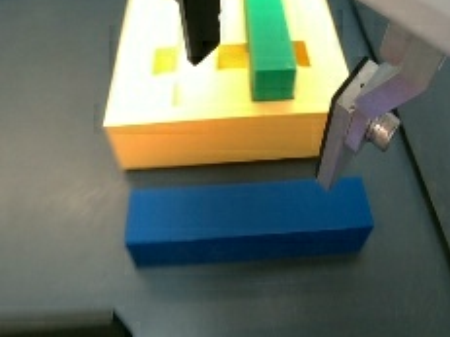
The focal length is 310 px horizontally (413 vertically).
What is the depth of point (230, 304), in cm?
25.0
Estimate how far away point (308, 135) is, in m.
0.29
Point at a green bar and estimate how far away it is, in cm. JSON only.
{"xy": [273, 69], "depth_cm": 26.0}
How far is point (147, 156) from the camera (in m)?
0.29
